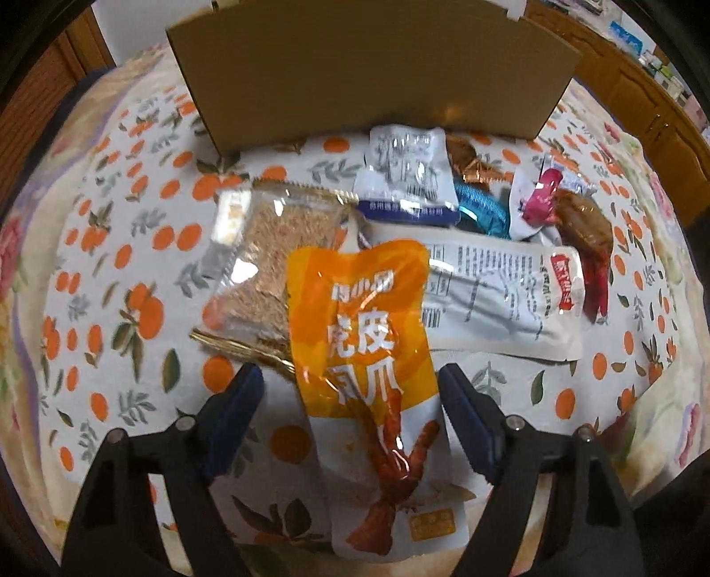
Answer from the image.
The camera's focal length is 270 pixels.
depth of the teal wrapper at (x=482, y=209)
It's roughly 15.4 cm from the lens.
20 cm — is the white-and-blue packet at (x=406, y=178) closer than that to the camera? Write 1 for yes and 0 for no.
1
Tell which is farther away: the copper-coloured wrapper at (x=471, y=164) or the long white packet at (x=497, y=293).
The copper-coloured wrapper is the more distant one.
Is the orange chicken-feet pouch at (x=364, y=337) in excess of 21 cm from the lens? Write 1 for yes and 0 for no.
0
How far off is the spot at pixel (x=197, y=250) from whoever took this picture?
15.7 cm, roughly.
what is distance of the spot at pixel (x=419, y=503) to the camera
Depth: 9.8 cm.
